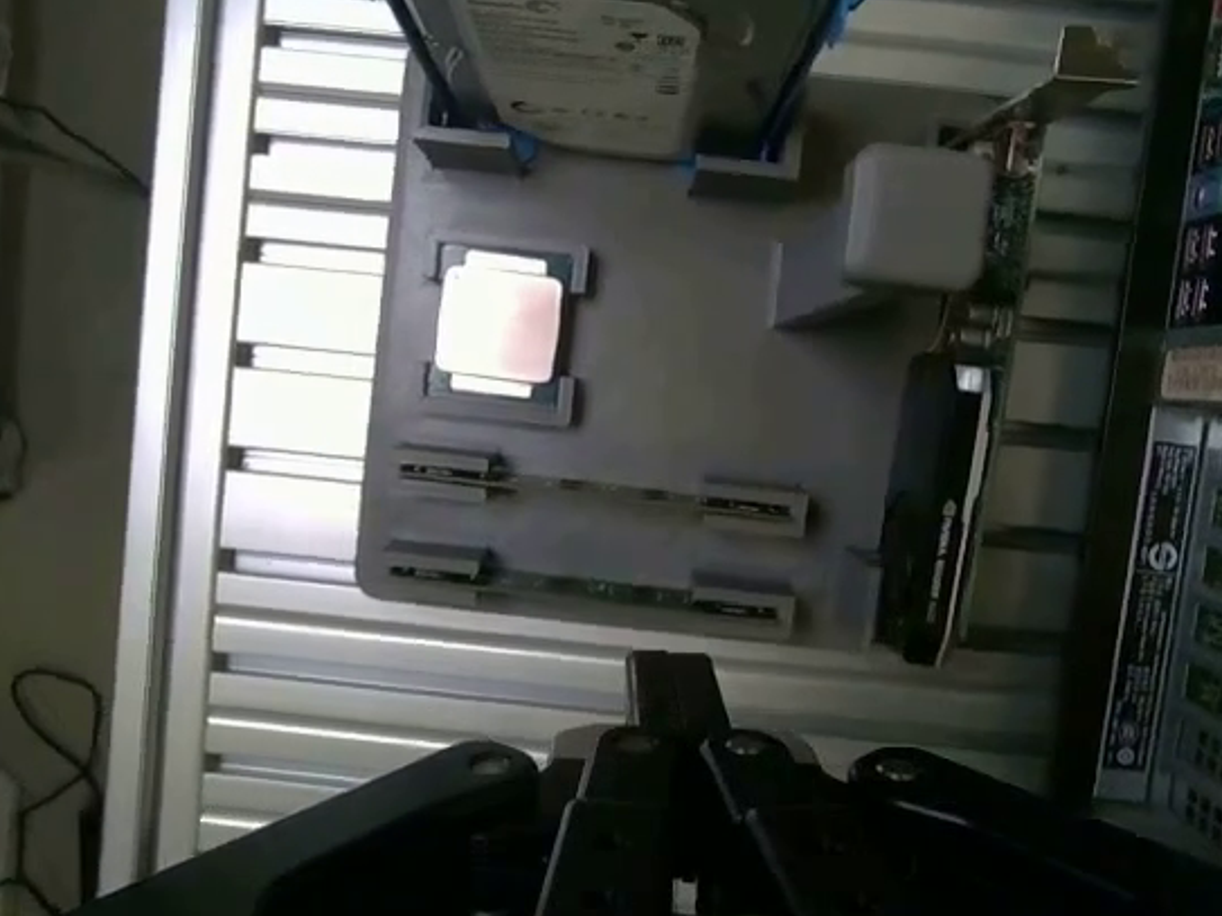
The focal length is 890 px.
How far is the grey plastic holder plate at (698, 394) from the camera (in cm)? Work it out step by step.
True size ≈ 16.8 cm
Opposite edges: (627, 623), (673, 169)
Apparent size = √((673 - 627)² + (623 - 169)²) = 456 px
Depth = focal length · true size / apparent size = 890 · 16.8 / 456 = 32.8 cm
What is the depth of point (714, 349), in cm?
32.3
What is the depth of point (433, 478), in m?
0.308
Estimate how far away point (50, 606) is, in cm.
121.6
